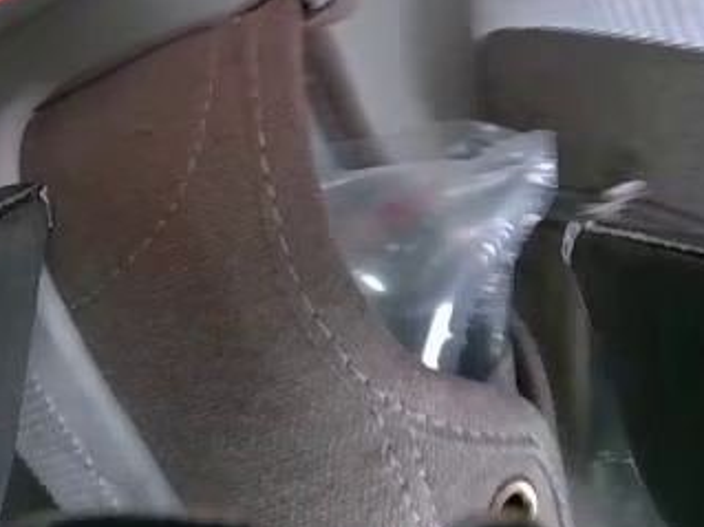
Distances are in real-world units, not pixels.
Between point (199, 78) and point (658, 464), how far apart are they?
0.07 m

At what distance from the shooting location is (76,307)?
0.10 meters

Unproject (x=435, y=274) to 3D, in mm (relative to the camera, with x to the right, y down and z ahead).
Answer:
(9, 1, 102)

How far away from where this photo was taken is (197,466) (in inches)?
4.03

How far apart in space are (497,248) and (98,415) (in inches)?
1.95

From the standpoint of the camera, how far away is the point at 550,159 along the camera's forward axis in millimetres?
109

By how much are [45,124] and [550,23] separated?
7.1 centimetres

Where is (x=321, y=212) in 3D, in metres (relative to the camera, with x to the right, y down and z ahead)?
(-0.004, -0.006, 0.104)

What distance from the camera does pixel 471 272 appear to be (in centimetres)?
10.2

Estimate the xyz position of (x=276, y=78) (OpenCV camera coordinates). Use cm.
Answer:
(-0.9, -2.3, 10.7)

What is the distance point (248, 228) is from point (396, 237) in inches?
0.69

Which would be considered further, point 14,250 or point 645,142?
point 645,142

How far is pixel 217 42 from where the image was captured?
11.1 cm

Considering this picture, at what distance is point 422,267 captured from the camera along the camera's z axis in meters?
0.10

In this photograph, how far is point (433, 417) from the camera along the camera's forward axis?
9.9 centimetres

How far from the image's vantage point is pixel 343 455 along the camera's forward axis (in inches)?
3.91

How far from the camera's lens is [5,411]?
83mm

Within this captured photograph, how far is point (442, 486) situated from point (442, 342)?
0.057 ft
